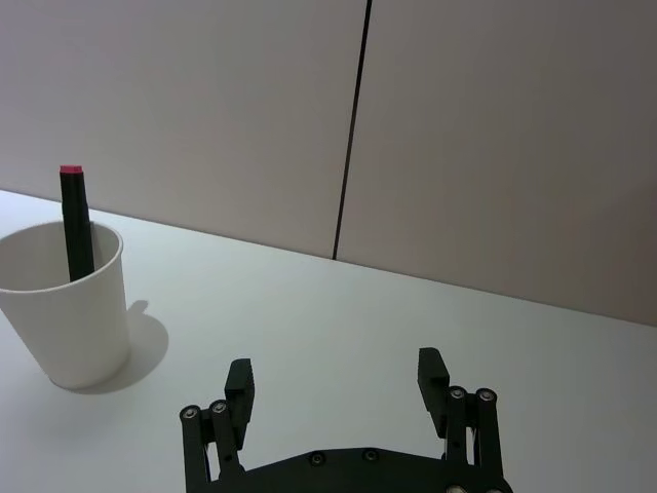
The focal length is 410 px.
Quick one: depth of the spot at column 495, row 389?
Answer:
0.36 metres
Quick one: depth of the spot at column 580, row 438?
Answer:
0.33 metres
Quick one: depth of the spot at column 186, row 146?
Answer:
0.46 metres
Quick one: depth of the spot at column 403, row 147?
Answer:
0.40 metres
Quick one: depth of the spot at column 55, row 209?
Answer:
0.53 metres
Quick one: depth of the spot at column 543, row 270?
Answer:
0.43 metres
